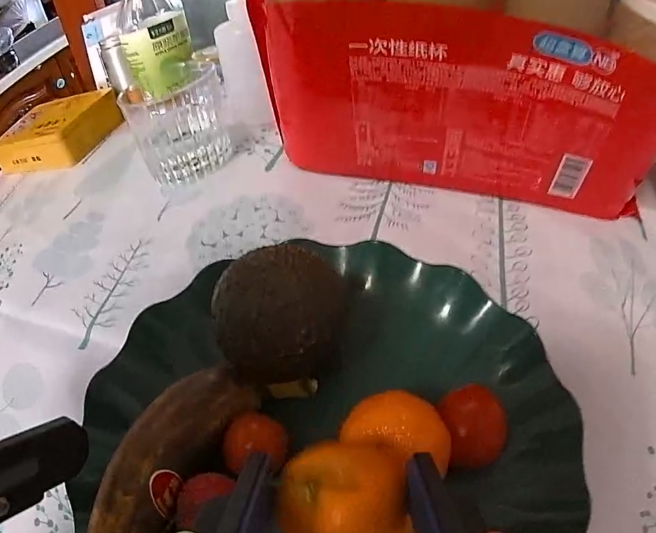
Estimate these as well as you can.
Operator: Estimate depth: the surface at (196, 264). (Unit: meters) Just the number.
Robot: 0.267
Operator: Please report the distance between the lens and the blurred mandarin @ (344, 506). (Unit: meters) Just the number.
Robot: 0.099
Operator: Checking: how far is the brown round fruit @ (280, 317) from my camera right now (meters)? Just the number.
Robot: 0.161
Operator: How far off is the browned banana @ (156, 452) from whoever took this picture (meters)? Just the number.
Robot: 0.144
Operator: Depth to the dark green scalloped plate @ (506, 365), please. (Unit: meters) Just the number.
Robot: 0.183
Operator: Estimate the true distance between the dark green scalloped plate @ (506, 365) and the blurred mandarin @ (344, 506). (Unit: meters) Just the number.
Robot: 0.120
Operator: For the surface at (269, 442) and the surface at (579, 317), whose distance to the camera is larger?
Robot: surface at (579, 317)
